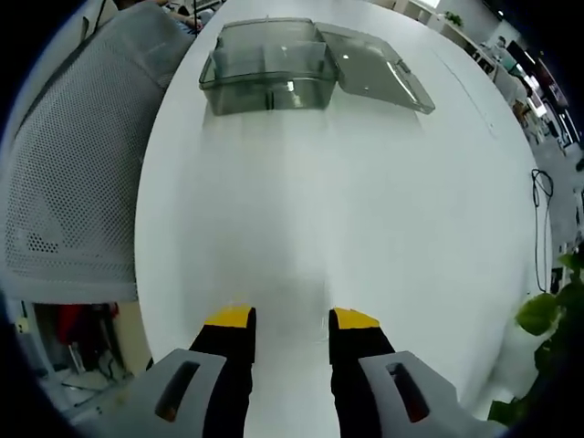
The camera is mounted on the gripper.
Estimate depth: the box @ 269,68.
about 17.3 centimetres

What's the depth to point 177,337?
about 11.9 centimetres

distance camera point 387,199
about 14.8 centimetres

How much is the distance from the box @ 269,68 to point 359,217?
about 19.7 centimetres

I'd like the distance from the camera to point 274,232.
about 14.0 centimetres

What is the Euclidean distance between point 211,131 and point 177,337?
about 18.4 centimetres

Find the distance between point 211,131 and the camera.
about 15.4 centimetres

From where this photo was taken, how far away is point 359,217?
about 14.4 centimetres

